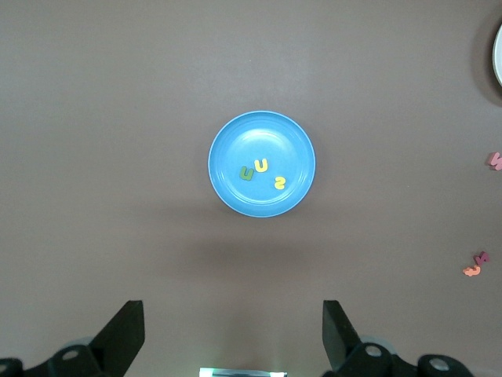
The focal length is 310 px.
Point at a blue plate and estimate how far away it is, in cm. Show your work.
Pixel: (263, 200)
Endpoints: (207, 164), (315, 164)
Size in pixels = 315 − 207 = 108 px
Real size ≈ 20.0 cm
Depth = focal length × real size / size in pixels = 310 × 20.0 / 108 = 57.4 cm
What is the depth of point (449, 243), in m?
0.614
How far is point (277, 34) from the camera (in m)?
0.543
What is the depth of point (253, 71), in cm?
55.4
